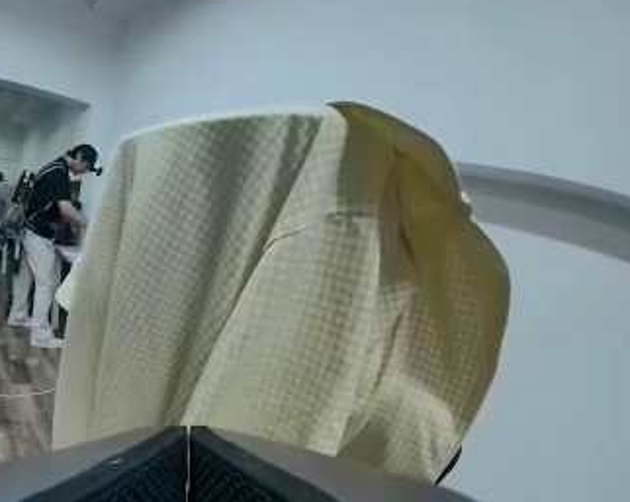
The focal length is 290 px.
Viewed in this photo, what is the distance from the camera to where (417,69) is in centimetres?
118.8

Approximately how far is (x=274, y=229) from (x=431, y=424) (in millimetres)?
196

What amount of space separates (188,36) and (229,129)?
7.903ft

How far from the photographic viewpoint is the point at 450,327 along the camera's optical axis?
232 millimetres

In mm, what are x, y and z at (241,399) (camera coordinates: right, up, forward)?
(-38, -88, 160)

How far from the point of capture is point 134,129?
2.109 meters

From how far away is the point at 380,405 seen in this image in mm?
229

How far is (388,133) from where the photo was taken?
19.0 cm

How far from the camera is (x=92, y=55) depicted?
7.194 feet

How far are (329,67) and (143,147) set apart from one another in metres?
1.404

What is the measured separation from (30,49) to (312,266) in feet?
11.290

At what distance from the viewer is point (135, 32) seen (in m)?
2.273

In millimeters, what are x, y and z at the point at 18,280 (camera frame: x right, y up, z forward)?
(-2313, -186, 1570)

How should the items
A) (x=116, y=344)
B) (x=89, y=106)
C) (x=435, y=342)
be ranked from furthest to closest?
(x=89, y=106), (x=435, y=342), (x=116, y=344)

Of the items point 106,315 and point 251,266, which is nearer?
point 251,266

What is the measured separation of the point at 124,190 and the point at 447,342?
0.937 ft

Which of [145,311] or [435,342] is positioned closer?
[145,311]

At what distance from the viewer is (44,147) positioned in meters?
3.073

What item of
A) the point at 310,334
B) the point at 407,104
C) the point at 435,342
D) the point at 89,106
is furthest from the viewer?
the point at 89,106

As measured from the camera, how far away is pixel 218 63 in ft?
5.557

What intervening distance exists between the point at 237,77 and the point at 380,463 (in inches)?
74.35

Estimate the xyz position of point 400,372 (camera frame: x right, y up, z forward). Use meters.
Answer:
(0.071, -0.092, 0.236)

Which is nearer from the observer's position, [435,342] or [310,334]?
[310,334]
